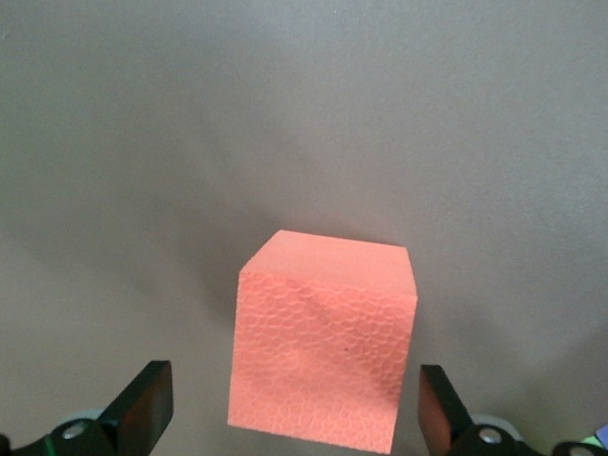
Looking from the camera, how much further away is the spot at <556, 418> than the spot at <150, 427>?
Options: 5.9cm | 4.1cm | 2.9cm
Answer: 5.9cm
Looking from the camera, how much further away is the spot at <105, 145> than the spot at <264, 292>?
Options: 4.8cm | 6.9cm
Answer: 6.9cm
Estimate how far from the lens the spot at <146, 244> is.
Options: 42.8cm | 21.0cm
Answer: 21.0cm
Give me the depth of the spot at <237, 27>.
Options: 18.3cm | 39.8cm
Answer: 18.3cm
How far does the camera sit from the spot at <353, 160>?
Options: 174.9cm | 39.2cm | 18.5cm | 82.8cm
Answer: 18.5cm
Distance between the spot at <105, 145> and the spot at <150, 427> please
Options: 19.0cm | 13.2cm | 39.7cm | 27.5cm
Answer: 13.2cm
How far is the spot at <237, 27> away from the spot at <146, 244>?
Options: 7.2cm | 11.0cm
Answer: 11.0cm
